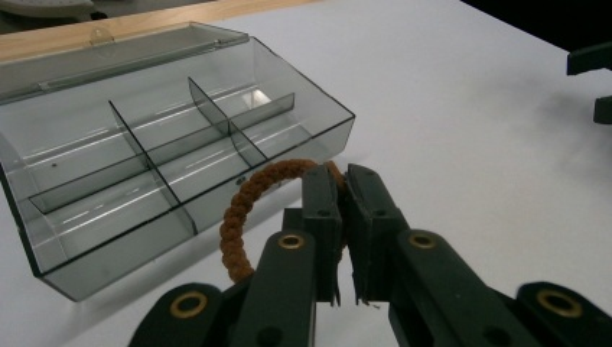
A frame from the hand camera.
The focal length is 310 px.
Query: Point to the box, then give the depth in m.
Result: [166, 155], 0.205 meters
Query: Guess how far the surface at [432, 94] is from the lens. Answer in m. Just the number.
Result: 0.322
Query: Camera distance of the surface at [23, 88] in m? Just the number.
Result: 0.182
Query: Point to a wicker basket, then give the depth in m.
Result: not in this picture
